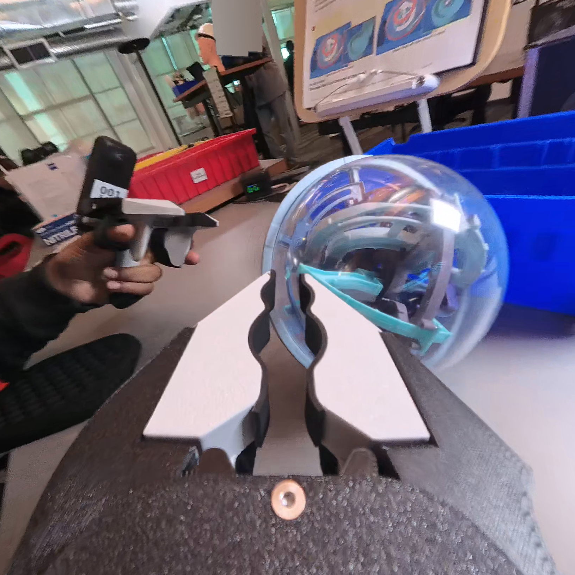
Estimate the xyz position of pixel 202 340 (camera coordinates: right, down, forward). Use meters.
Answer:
(-0.027, 0.017, 0.090)

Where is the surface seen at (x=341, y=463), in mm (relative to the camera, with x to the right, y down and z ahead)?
(15, 50, 78)

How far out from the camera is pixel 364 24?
442mm

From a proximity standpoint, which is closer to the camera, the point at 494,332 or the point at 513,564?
the point at 513,564

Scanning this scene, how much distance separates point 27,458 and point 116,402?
0.324 metres

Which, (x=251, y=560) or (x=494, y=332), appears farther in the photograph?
(x=494, y=332)

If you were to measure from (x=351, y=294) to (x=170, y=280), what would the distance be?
44.5cm

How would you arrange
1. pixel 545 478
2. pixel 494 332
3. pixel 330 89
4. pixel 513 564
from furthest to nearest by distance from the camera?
pixel 330 89
pixel 494 332
pixel 545 478
pixel 513 564

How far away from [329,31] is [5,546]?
0.728 m

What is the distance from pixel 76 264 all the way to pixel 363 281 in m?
0.330

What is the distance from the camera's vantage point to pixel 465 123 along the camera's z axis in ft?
7.213

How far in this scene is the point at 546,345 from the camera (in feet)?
0.689

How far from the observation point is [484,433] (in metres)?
0.062

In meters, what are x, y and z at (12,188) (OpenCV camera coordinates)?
(-2.089, -0.732, 2.224)

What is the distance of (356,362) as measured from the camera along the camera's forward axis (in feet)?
0.267

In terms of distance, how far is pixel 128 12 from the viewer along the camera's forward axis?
206.79 inches

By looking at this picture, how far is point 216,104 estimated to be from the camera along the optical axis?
7.980 feet

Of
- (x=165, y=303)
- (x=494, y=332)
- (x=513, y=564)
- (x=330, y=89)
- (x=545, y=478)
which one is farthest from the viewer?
(x=330, y=89)

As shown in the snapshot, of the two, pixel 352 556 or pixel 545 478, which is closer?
pixel 352 556

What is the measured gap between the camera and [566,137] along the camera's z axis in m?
0.310

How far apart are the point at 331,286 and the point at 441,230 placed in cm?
6.1

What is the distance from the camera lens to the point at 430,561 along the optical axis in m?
0.040

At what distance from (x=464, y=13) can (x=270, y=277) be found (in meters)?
0.445
